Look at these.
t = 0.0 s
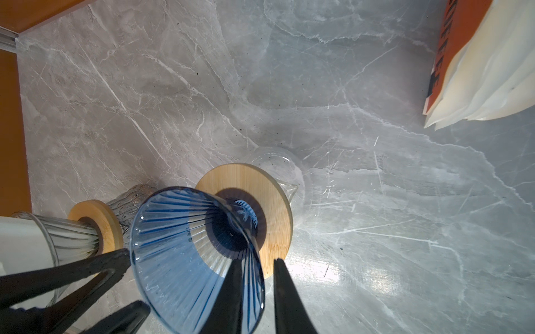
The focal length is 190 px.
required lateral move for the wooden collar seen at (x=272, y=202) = right
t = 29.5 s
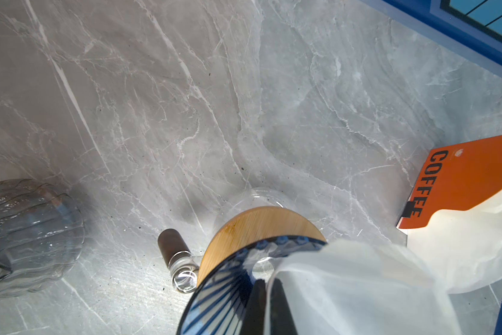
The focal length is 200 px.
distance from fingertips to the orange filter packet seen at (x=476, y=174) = 258 millimetres
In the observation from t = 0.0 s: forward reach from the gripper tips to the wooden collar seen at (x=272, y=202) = 60 millimetres
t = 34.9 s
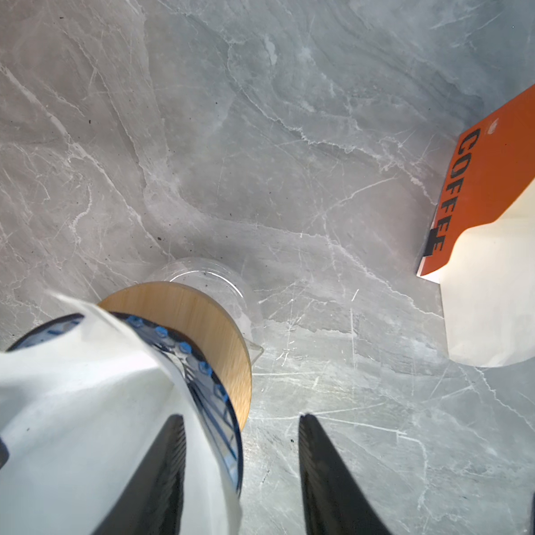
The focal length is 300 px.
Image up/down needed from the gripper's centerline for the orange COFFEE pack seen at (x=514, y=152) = up
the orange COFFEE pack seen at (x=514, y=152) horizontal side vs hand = right
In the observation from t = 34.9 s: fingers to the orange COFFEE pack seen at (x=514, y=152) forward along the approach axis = 130 millimetres
